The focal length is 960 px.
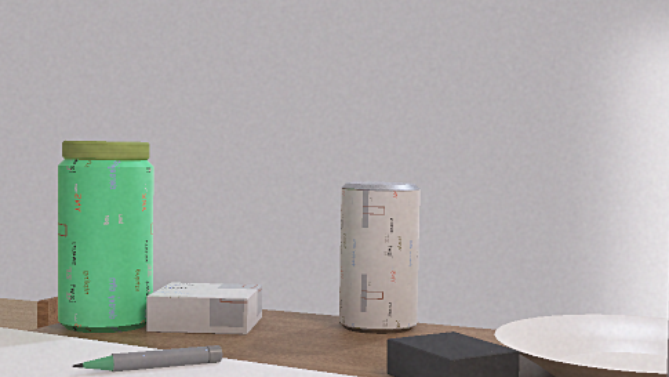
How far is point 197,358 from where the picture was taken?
66.0 centimetres

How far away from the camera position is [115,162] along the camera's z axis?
77.1 centimetres

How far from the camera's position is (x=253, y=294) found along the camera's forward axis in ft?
2.63

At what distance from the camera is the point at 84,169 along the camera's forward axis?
0.77 metres

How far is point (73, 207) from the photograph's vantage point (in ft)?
2.53

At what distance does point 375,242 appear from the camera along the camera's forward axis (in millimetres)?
776
